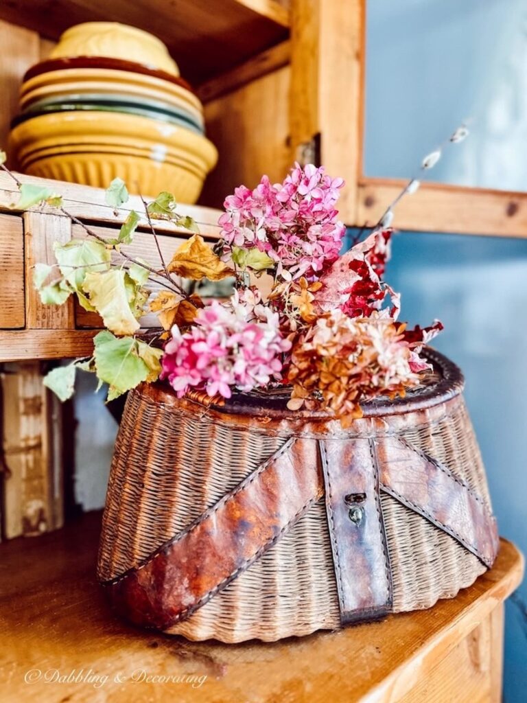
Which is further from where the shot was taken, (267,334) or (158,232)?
(158,232)

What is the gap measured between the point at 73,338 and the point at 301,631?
406mm

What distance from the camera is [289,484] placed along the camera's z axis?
1.63ft

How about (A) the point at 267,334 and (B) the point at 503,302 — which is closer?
(A) the point at 267,334

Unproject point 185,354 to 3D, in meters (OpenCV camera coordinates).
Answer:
(-0.06, 0.00, 0.44)

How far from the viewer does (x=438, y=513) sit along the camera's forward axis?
543mm

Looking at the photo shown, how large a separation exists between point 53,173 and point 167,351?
452 millimetres

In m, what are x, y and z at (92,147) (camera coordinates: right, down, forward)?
(-0.23, -0.28, 0.73)

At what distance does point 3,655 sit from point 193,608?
0.19 metres

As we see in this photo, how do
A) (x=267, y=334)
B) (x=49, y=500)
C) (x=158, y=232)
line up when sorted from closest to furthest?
(x=267, y=334) < (x=158, y=232) < (x=49, y=500)

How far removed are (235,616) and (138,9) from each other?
2.99 ft

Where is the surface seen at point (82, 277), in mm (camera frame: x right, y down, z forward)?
(-171, -70, 503)

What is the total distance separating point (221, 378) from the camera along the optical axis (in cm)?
43

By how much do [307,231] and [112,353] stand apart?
0.23 m

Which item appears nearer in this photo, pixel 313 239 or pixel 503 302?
pixel 313 239

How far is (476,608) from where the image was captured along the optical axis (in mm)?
570

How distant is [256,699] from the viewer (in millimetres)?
444

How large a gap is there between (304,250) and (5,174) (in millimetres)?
334

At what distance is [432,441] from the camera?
55 cm

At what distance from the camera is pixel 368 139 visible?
896 mm

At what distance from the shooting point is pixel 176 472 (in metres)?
0.51

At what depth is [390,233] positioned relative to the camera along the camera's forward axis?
2.67 feet

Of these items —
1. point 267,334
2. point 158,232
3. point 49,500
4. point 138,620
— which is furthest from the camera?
point 49,500
